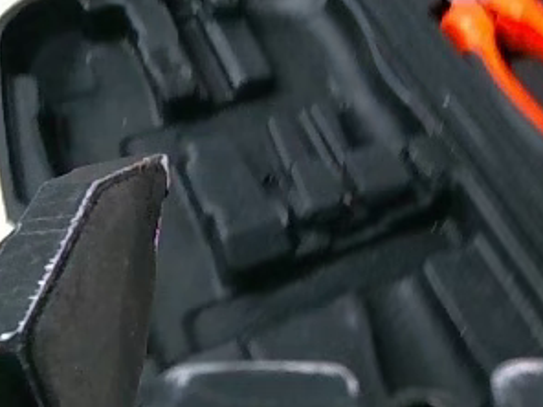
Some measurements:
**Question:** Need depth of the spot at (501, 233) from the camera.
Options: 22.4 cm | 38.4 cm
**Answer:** 22.4 cm

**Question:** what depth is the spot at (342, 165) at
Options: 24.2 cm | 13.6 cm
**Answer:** 24.2 cm

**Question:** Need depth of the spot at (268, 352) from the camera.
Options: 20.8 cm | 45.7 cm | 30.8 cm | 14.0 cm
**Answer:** 20.8 cm

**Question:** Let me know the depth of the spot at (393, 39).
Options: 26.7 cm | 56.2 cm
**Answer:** 26.7 cm

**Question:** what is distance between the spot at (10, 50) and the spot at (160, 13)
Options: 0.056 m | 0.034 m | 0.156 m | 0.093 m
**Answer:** 0.056 m

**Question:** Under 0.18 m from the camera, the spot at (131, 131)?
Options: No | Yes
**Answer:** No

